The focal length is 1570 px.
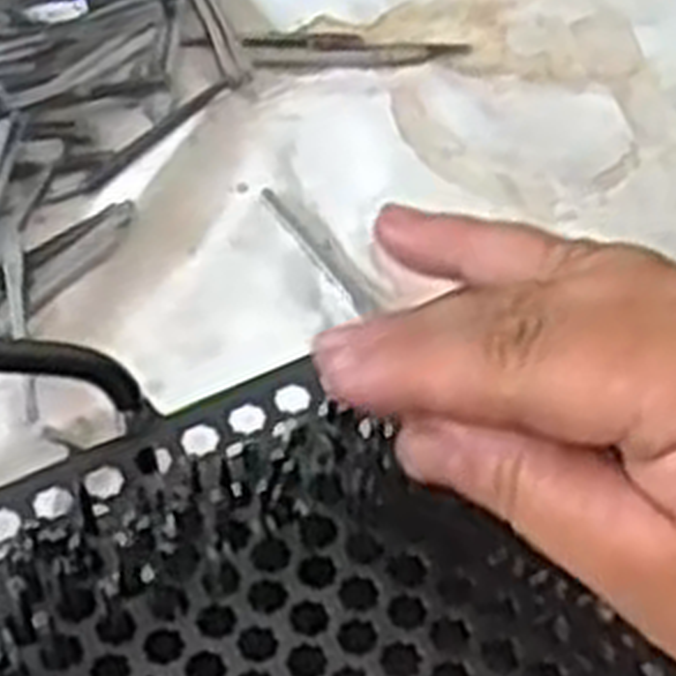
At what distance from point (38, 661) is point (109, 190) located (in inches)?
8.49

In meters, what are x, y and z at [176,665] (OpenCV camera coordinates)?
(-0.033, 0.067, 0.322)

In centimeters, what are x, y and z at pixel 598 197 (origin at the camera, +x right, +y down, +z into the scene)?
(8.7, -4.7, 51.8)

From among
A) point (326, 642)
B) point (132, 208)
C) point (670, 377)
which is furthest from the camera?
point (132, 208)

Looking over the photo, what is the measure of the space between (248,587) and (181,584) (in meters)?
0.014

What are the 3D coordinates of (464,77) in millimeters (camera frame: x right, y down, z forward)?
(45, -92, 548)

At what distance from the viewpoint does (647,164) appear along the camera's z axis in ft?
1.722

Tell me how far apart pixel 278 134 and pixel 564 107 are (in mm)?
99

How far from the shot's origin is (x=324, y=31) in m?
0.562

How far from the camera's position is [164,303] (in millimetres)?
480

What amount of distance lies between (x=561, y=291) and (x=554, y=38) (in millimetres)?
272

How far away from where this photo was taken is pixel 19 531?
1.119ft

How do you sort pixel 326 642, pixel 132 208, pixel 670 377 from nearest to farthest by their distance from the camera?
1. pixel 670 377
2. pixel 326 642
3. pixel 132 208

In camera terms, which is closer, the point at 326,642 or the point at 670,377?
the point at 670,377

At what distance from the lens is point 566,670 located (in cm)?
32.2

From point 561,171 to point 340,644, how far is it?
24.0 cm

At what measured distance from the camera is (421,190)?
511 millimetres

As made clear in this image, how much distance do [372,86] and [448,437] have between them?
25.2 cm

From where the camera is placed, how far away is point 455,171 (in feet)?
1.694

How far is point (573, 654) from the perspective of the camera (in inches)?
12.74

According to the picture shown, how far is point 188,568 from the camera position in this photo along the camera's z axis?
33.5 cm
